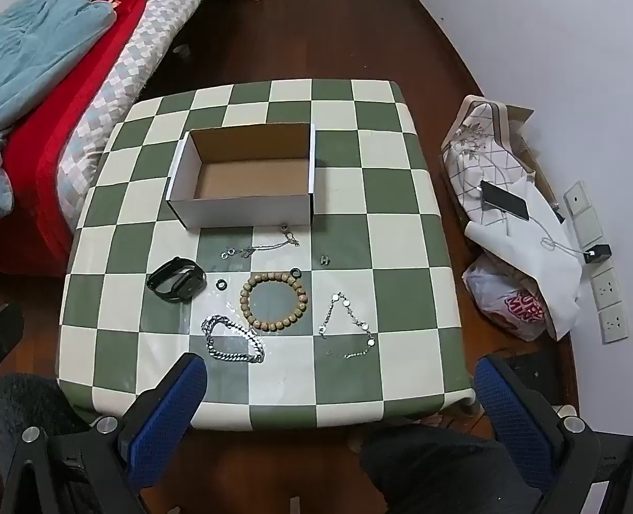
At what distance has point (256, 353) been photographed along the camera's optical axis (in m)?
0.357

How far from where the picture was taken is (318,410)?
33.1 centimetres

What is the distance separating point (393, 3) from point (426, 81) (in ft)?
3.347

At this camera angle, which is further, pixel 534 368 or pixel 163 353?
pixel 534 368

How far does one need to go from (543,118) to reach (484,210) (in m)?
0.437

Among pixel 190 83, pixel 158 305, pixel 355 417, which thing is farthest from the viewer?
pixel 190 83

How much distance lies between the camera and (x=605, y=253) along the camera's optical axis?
21.20 inches

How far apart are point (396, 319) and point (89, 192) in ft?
1.774

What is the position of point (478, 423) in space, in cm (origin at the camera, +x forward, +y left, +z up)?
(70.1, -43.2, -45.3)

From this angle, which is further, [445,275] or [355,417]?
[445,275]

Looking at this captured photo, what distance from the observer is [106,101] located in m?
0.548

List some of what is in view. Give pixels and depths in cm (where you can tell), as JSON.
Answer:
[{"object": "dark trouser leg", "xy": [447, 493]}, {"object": "wooden bead bracelet", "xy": [273, 302]}, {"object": "black wristband", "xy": [176, 279], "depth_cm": 39.2}, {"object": "fine necklace", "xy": [251, 249]}, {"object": "tiny clasp", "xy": [325, 261], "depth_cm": 40.0}, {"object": "phone", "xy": [505, 200], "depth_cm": 73.1}]

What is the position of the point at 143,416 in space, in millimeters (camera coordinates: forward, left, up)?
(69, 47, -42)

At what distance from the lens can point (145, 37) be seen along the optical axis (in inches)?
26.35

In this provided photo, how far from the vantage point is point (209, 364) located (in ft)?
1.150

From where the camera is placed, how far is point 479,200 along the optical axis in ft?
2.471

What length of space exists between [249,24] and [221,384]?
191.4 centimetres

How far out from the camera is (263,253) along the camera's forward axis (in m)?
0.408
